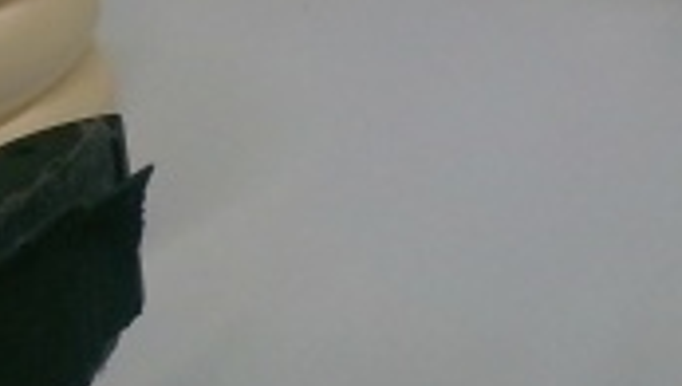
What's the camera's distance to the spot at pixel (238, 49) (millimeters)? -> Looks like 331 millimeters.
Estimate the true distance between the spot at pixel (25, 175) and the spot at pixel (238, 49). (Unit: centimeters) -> Approximately 26.2 centimeters.
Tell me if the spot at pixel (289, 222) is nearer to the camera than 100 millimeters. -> no
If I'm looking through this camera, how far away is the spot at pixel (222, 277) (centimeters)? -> Close to 24.7 centimeters.
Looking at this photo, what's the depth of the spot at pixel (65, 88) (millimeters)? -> Roughly 254 millimeters from the viewpoint.
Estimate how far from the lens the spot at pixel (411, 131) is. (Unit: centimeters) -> Looks like 29.6 centimeters.
